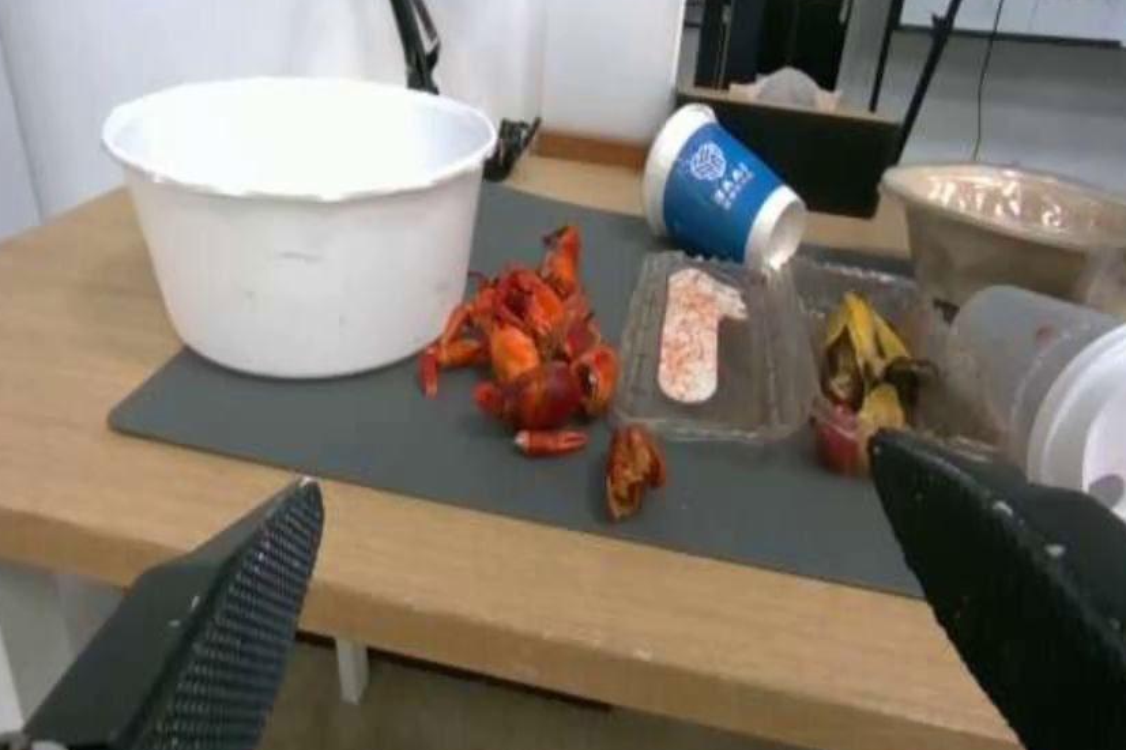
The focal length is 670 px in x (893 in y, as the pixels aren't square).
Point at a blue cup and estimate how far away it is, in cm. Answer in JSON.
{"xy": [714, 198], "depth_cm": 49.4}
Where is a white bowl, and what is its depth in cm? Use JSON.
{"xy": [305, 204], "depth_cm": 29.4}
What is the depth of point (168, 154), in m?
0.39
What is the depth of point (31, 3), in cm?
83.0
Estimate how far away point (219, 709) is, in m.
0.09
